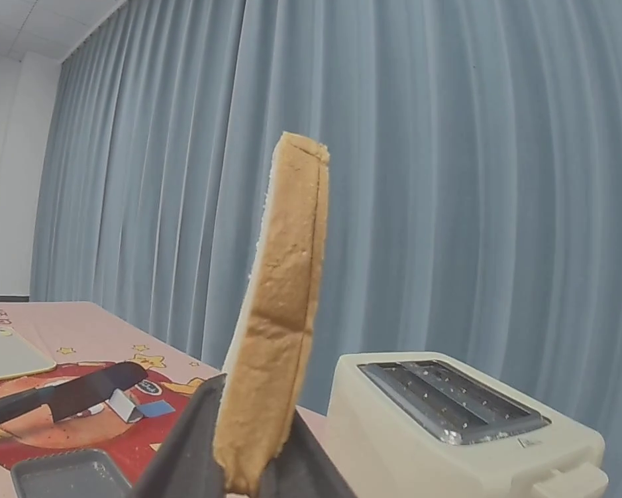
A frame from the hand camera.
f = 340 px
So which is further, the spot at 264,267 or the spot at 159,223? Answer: The spot at 159,223.
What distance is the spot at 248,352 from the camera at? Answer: 0.067 metres.
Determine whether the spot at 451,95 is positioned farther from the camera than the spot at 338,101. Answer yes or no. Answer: No.
